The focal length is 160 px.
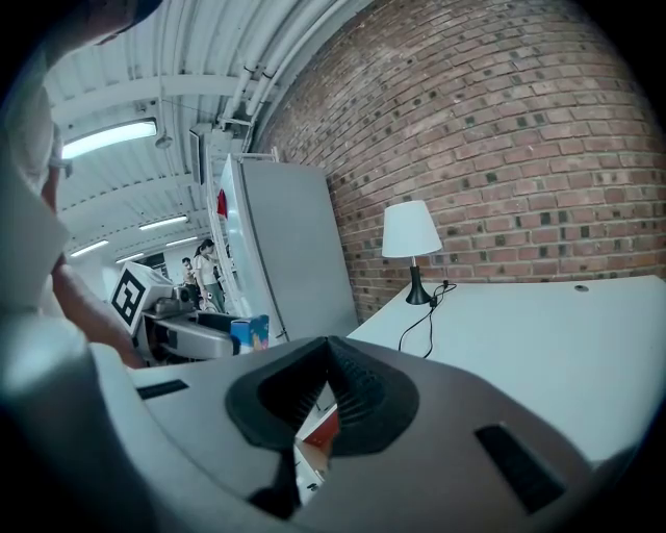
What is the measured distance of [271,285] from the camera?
2.205ft

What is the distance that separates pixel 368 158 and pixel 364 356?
923 millimetres

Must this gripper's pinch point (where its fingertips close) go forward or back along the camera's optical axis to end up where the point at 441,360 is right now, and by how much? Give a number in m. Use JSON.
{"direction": "forward", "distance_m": 0.164}

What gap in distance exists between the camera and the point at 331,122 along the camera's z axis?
0.828 m

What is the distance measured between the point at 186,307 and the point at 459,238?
849 mm

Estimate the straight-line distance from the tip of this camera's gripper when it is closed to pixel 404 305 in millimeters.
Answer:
549

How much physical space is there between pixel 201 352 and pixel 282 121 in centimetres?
186.8

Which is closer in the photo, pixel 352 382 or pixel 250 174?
pixel 352 382

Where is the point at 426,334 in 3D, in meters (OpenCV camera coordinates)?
(0.258, 0.194, 0.369)

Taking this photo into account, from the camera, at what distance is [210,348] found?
0.117 m

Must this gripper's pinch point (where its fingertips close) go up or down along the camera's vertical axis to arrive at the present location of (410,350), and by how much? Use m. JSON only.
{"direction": "down", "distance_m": 0.161}

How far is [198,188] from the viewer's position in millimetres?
2749

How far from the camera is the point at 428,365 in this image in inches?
2.51

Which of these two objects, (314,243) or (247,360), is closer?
(247,360)

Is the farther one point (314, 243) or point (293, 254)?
point (314, 243)

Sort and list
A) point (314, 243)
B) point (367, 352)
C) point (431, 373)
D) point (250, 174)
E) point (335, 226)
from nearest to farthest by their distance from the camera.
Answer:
point (431, 373), point (367, 352), point (250, 174), point (314, 243), point (335, 226)

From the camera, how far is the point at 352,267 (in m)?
1.056

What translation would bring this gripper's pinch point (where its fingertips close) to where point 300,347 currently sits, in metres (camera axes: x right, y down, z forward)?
(-0.012, -0.002, -0.018)

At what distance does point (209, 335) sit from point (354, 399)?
0.136 metres

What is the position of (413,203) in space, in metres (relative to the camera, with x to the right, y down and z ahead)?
(0.265, -0.192, 0.454)

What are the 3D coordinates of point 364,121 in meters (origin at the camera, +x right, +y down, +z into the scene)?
(0.184, -0.777, 0.678)

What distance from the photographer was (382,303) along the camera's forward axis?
0.943m

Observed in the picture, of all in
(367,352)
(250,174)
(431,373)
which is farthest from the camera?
(250,174)

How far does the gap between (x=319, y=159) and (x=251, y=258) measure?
851 mm

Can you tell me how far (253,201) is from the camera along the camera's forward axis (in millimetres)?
631

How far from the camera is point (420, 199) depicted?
0.624 metres

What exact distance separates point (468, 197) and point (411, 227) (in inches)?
12.76
